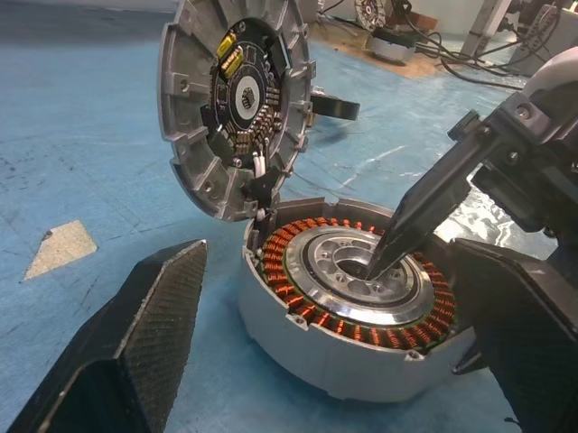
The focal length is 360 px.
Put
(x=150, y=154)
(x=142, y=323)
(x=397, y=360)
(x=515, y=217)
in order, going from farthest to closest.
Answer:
(x=150, y=154) → (x=515, y=217) → (x=397, y=360) → (x=142, y=323)

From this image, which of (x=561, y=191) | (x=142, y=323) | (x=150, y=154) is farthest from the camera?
(x=150, y=154)

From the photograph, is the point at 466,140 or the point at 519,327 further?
the point at 466,140

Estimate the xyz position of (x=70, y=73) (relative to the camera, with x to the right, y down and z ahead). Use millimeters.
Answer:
(-190, -127, 300)

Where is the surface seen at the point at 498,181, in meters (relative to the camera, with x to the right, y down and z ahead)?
(0.088, -0.017, 0.151)

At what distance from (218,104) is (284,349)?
0.09 m

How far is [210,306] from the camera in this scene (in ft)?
0.48

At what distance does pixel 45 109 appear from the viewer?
0.24 metres

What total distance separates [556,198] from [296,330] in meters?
0.11

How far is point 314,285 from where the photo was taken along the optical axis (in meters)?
0.13

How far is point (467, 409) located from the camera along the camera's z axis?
135 millimetres

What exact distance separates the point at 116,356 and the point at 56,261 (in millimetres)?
117

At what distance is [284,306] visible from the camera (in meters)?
0.11

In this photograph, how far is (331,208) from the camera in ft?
0.57

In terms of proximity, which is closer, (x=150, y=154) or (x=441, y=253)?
(x=441, y=253)

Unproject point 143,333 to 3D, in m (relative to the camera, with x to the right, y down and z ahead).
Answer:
(-0.027, 0.020, 0.063)

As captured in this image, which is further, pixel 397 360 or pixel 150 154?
pixel 150 154

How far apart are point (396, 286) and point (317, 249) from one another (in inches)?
1.34

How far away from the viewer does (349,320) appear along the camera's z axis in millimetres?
120

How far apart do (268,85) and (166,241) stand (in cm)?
8.7

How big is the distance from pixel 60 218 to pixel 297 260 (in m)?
0.12

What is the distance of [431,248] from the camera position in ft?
0.52

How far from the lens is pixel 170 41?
9.4 cm
